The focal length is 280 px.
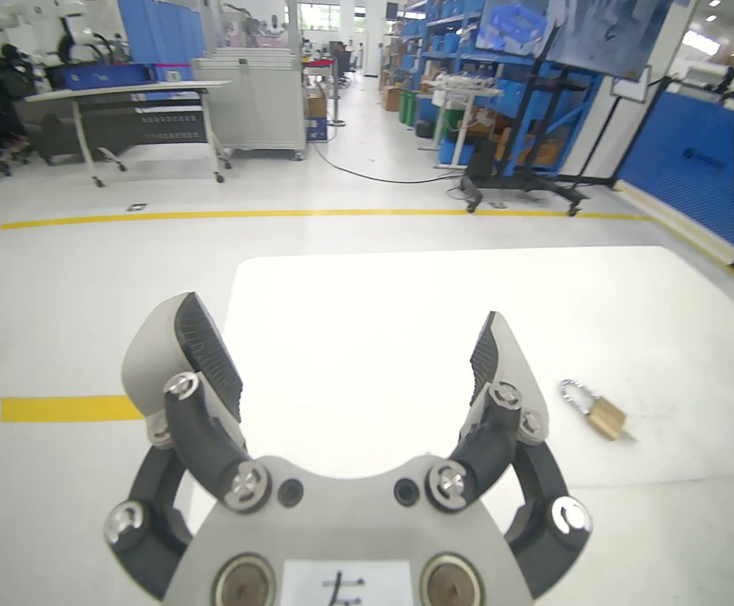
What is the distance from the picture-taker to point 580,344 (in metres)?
0.386

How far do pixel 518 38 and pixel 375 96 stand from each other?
5.109 m

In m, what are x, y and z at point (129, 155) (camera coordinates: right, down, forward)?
(-2.377, -1.539, 2.713)

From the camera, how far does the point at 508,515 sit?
0.242m

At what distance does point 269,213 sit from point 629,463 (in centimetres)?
212.7

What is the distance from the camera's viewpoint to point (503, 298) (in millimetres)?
449

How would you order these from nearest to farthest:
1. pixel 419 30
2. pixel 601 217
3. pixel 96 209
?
pixel 96 209
pixel 601 217
pixel 419 30

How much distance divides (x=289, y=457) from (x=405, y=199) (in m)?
2.318

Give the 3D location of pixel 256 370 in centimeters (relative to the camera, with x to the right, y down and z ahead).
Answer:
(-12.0, 8.1, 32.7)

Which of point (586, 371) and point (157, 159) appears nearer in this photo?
point (586, 371)

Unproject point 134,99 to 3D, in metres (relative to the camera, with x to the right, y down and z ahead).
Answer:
(-1.779, -1.628, 2.032)

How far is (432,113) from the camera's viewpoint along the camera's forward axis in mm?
4044

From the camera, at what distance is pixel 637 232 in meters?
2.180

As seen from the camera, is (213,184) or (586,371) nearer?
(586,371)

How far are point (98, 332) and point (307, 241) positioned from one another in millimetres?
1167

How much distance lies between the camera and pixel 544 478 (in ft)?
0.254

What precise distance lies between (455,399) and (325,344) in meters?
0.172

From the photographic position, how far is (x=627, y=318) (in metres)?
0.430

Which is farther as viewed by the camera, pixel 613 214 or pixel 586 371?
pixel 613 214

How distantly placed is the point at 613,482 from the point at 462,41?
4.629 metres

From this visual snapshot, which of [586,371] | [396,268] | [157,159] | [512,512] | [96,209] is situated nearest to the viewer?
[512,512]

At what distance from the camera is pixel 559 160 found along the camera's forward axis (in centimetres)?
267.7

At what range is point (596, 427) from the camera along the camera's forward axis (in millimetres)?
300
